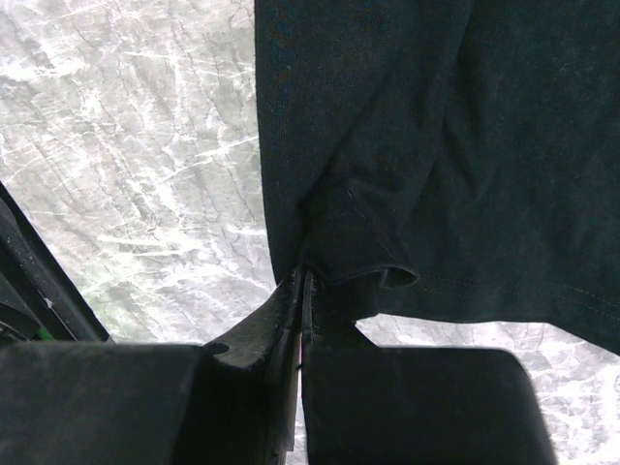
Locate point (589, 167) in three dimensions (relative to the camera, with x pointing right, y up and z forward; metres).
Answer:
(0.115, 0.027, 0.159)

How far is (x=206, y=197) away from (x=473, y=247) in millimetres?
120

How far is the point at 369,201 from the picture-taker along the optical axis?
0.515 ft

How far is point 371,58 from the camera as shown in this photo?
0.434 ft

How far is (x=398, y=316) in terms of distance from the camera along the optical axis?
0.628 feet

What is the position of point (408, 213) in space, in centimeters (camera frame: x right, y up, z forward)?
(3.9, 0.7, 16.4)

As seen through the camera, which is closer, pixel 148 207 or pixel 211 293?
pixel 148 207

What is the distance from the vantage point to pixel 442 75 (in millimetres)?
137

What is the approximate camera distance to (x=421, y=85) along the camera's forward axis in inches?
5.50

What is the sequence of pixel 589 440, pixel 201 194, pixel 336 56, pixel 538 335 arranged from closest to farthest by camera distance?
pixel 336 56 → pixel 201 194 → pixel 538 335 → pixel 589 440

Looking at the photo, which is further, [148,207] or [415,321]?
[415,321]

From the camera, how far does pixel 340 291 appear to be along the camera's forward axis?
0.159 metres

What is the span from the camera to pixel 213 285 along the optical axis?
17.6cm

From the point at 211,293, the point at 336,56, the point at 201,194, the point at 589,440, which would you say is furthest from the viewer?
the point at 589,440

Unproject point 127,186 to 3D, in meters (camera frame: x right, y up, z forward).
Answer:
(-0.076, 0.018, 0.151)

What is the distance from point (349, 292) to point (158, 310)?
9.2cm

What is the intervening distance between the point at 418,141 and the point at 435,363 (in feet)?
0.421

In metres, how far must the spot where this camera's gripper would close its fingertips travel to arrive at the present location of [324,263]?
0.010

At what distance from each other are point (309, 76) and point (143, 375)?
12.2cm

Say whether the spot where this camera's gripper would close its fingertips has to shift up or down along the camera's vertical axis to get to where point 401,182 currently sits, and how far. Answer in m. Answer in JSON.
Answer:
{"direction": "up", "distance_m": 0.038}

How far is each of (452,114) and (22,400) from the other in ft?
0.492

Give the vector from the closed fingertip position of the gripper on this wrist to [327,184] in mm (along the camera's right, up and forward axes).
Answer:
(9, 37, 6)

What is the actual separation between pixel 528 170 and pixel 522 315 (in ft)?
0.259

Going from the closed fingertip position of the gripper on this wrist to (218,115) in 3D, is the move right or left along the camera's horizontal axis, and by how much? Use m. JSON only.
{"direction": "left", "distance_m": 0.031}

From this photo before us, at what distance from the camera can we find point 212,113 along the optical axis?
140mm

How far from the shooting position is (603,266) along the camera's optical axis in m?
0.182

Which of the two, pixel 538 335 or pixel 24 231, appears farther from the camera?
pixel 538 335
